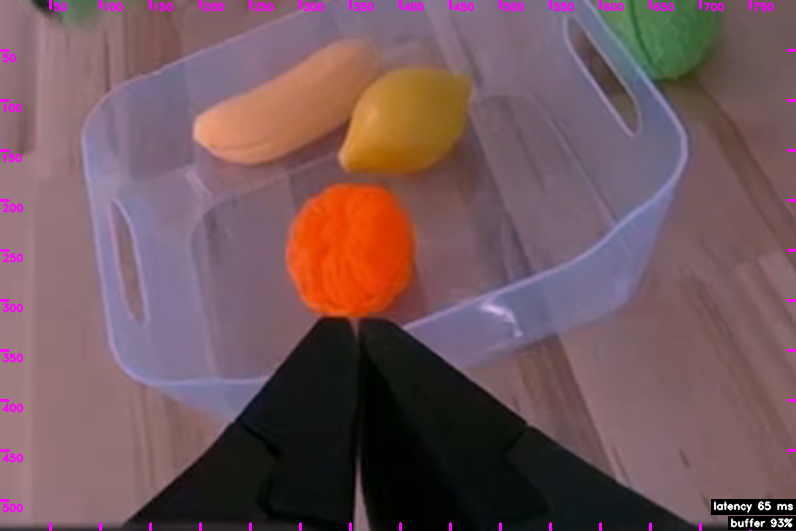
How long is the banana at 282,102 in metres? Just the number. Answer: 0.093
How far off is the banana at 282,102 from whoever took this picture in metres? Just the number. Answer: 0.379
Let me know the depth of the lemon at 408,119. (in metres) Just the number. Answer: 0.358
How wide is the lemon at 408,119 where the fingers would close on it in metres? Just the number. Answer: 0.051
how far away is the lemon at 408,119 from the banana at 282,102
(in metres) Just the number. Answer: 0.059
